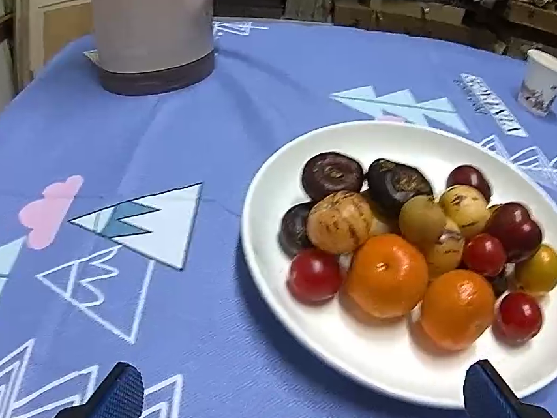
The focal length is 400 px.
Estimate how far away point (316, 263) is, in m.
0.232
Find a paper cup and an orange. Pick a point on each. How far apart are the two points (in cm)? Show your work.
Paper cup: at (547, 74), depth ≈ 45.2 cm
Orange: at (387, 277), depth ≈ 22.0 cm
Offset across the image ≈ 40.0 cm
Depth offset = 45.2 - 22.0 = 23.2 cm
Total distance = √(offset across the image² + depth offset²) = √(40.0² + 23.2²) = 46.2 cm
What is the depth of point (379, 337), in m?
0.234
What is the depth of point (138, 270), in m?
0.261
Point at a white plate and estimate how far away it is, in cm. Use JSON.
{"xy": [380, 357], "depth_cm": 22.5}
